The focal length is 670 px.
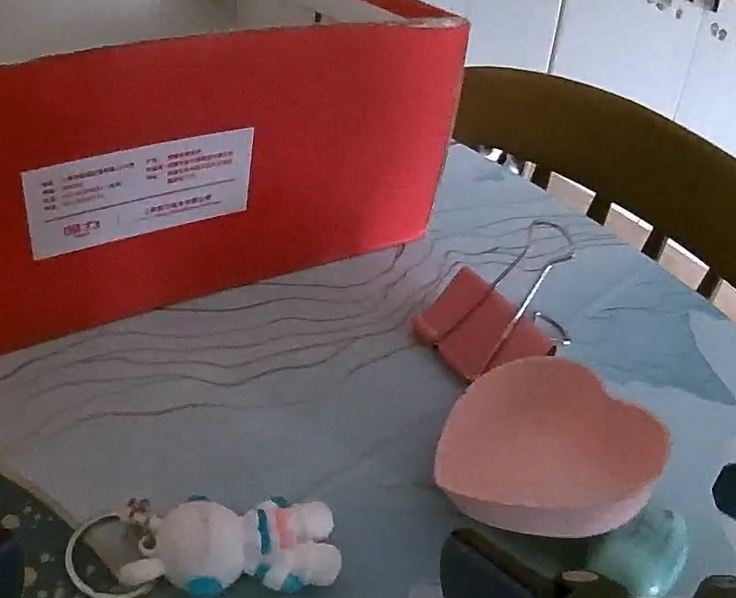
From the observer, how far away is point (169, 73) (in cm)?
18.1

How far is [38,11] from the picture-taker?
0.31 m

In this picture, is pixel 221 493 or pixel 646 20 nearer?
pixel 221 493

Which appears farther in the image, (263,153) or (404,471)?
(263,153)

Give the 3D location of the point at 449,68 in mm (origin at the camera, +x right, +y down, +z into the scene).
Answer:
(34, -88, 248)

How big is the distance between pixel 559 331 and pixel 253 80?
155 millimetres

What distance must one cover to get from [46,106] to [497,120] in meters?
0.39

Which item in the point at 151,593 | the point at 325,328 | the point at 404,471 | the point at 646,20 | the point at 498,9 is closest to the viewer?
the point at 151,593

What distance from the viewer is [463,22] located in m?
0.24

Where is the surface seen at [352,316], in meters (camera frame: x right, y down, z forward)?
(-0.006, 0.007, 0.254)

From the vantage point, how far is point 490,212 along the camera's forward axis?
1.114 feet

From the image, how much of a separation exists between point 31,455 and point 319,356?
0.10 m

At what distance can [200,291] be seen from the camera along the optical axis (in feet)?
0.81

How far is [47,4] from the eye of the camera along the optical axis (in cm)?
31.5

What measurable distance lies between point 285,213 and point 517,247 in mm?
124

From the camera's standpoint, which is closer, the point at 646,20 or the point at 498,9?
the point at 646,20

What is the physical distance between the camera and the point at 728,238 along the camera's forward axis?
409 mm

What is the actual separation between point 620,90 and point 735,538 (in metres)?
1.72

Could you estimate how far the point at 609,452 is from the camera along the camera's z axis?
17.8 centimetres

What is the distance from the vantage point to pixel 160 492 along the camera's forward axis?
17.6 centimetres

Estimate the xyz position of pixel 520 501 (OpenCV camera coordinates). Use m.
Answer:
(0.041, 0.051, 0.168)

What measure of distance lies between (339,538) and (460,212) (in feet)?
0.65

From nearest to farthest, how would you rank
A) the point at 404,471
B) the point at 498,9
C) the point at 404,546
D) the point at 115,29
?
the point at 404,546
the point at 404,471
the point at 115,29
the point at 498,9
